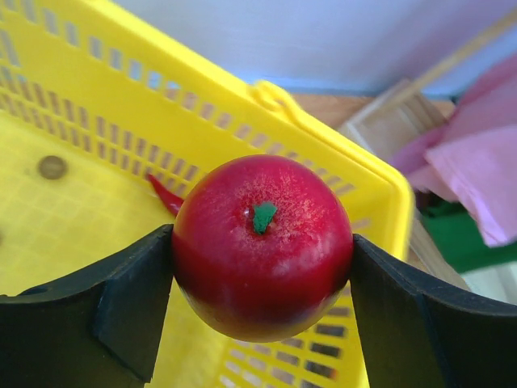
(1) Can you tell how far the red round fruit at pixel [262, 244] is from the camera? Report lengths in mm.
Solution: approx. 106 millimeters
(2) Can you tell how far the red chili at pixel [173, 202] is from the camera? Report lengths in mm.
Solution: approx. 397 millimeters
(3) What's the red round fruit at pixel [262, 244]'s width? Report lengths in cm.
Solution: approx. 7.2 centimeters
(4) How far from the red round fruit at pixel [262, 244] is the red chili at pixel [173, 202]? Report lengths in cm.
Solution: approx. 31.2 centimeters
